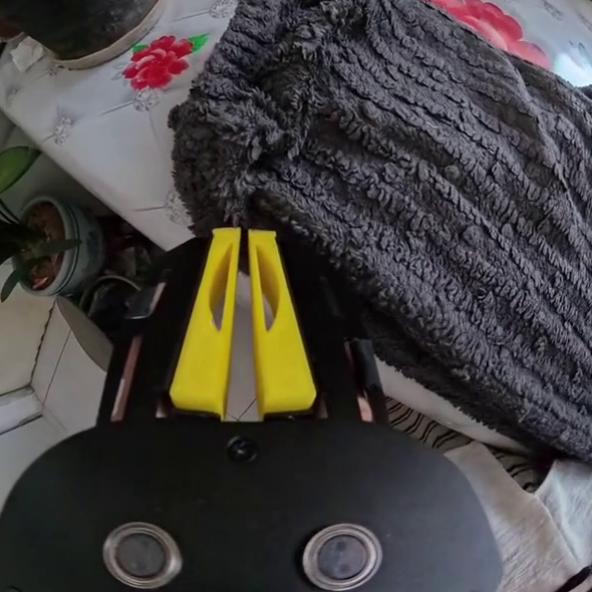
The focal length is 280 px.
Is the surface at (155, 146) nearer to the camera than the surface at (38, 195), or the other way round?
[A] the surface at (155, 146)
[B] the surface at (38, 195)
[A]
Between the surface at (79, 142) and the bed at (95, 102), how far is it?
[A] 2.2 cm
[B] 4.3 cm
[B]
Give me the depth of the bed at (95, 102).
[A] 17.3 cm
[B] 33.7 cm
[A]
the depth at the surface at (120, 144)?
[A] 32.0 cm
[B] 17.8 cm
[B]
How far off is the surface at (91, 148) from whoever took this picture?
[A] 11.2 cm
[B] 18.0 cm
[B]
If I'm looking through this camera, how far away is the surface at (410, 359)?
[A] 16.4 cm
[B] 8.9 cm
[A]
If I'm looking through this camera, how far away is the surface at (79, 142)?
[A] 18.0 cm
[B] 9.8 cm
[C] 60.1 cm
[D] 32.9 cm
[A]
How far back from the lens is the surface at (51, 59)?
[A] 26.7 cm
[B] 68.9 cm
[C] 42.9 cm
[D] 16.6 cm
[D]
